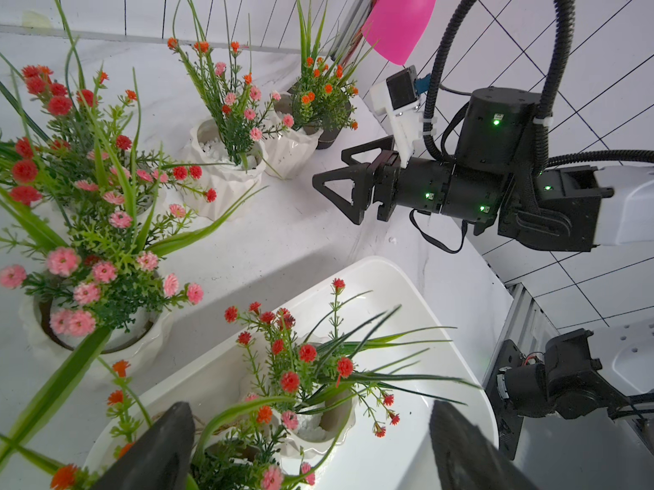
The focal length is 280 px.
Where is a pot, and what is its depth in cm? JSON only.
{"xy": [231, 181], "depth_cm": 30.0}
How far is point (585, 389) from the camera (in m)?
0.367
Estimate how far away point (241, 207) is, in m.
0.371
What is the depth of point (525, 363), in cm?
46.9
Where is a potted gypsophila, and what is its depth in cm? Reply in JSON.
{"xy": [99, 291], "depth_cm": 12.9}
